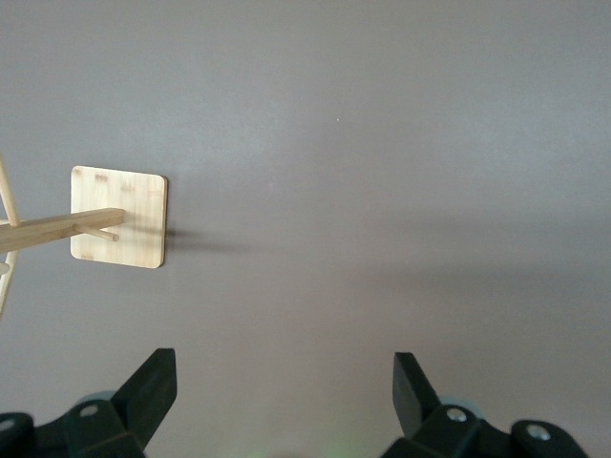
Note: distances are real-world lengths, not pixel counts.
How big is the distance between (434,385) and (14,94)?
861 mm

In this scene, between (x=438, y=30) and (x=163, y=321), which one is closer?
(x=438, y=30)

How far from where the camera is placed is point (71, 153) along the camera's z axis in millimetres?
615

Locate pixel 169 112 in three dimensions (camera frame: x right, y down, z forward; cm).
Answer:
(-22.6, -19.6, 59.7)

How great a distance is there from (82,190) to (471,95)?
64.7 cm

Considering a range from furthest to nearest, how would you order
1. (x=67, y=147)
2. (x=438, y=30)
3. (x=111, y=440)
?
(x=67, y=147) → (x=438, y=30) → (x=111, y=440)

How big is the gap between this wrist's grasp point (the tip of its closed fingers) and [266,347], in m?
0.510

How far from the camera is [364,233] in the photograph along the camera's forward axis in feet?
2.009

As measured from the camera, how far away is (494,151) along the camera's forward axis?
583 millimetres

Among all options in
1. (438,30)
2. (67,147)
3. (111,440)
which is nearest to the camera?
(111,440)

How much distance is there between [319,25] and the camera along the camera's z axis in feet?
1.861

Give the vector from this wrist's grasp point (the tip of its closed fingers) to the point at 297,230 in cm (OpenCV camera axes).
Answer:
(-0.8, -6.7, 45.2)

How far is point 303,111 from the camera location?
588 millimetres

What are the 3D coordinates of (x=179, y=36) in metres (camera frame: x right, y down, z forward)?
(-0.203, -0.310, 0.579)

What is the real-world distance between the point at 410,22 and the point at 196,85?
0.348m

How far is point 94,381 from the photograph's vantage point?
67.6cm

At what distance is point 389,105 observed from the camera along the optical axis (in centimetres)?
58.0

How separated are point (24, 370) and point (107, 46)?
59.8 cm

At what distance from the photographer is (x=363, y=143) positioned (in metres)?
0.591

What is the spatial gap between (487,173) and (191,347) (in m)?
0.583

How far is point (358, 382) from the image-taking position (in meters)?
0.651

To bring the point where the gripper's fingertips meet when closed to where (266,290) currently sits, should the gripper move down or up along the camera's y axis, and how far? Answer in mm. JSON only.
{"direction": "down", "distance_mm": 36}

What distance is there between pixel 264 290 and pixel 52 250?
381mm

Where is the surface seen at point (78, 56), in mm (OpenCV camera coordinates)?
(-370, -284, 591)

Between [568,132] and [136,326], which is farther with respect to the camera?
[136,326]

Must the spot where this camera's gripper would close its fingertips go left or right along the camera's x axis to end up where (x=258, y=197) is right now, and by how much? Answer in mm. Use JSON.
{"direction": "left", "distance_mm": 73}

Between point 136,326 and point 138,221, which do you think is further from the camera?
point 136,326
